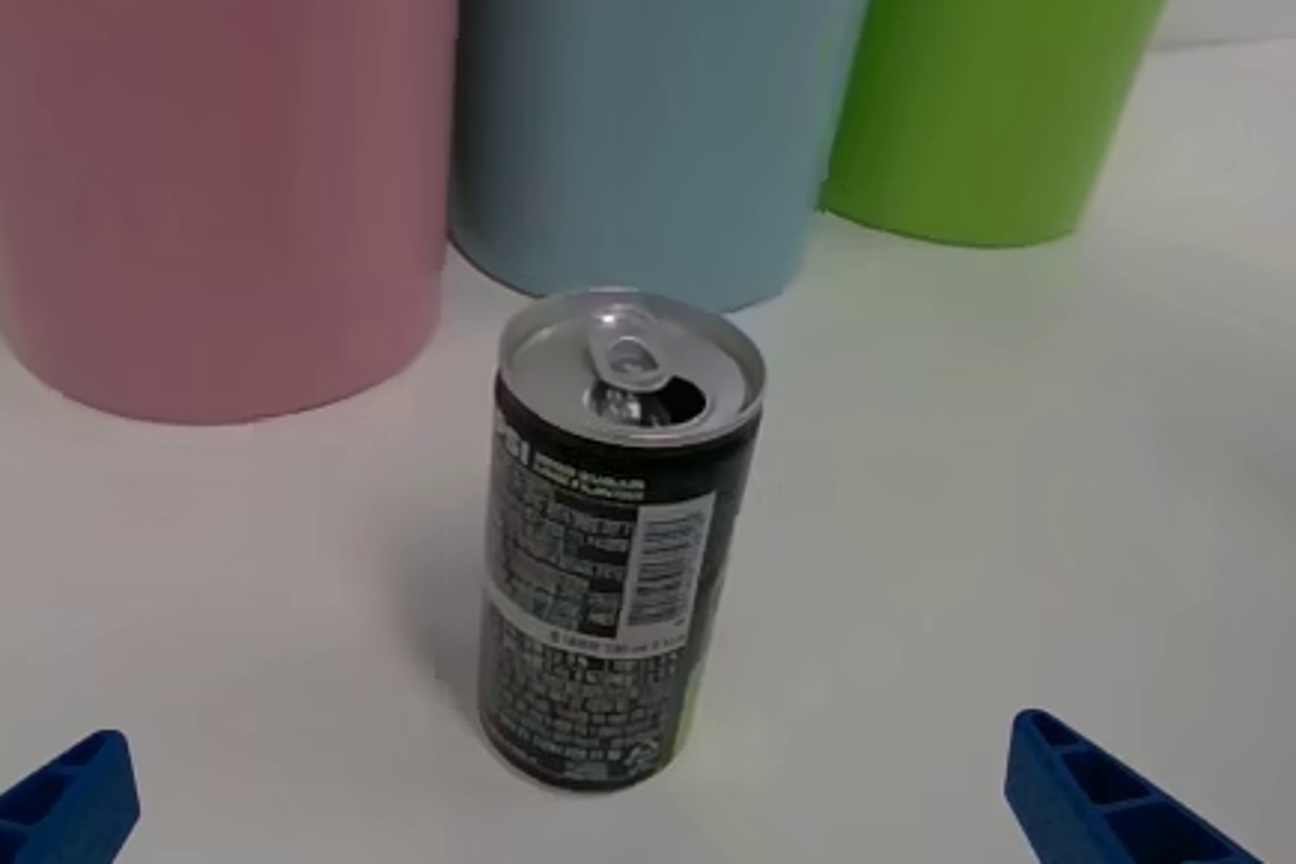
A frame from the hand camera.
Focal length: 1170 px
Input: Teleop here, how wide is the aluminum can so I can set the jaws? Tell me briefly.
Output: Approximately 4.9 cm.
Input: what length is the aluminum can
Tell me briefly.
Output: About 11.2 cm, I think.
